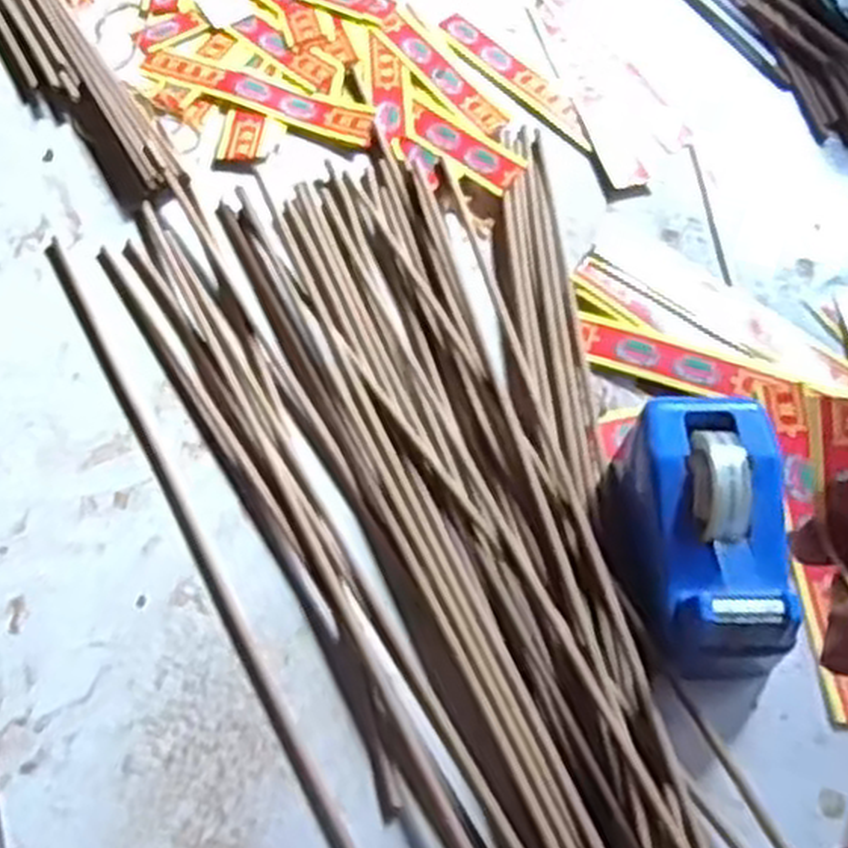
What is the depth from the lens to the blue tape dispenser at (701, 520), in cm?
41.5
